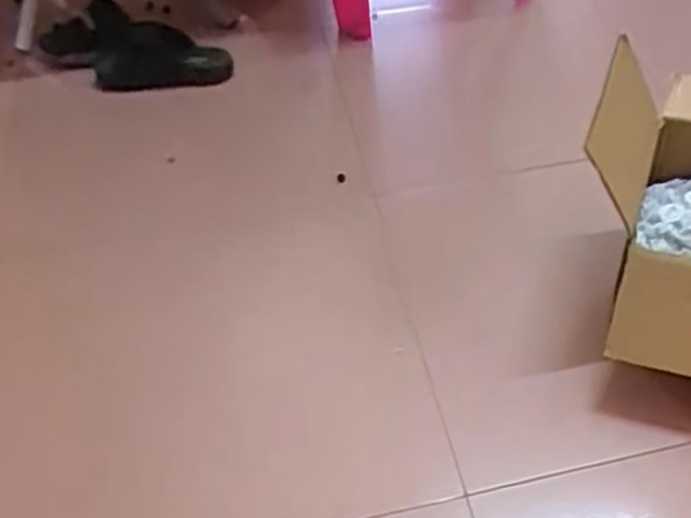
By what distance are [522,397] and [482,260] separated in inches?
13.64

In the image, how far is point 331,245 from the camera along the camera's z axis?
1.343 meters

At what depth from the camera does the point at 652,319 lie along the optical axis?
0.975m

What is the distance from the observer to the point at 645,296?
982 mm

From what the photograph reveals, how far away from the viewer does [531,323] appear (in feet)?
4.460

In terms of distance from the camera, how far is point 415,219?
1.407 meters

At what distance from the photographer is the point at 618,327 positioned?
3.234 ft

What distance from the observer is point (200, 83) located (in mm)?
1736

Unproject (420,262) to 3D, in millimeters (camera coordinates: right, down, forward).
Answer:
(135, 8, 1405)

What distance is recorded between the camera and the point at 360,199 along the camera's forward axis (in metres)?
1.409

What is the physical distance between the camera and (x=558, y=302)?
4.362 feet

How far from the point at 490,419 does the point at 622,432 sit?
0.192 m

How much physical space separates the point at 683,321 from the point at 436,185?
540mm

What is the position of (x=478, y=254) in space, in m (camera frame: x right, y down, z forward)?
(0.235, -0.007, 1.398)

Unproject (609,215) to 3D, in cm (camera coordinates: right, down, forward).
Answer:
(44.1, -7.4, 131.4)

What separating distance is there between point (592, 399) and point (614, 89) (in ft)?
1.312

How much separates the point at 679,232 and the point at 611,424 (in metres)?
0.274
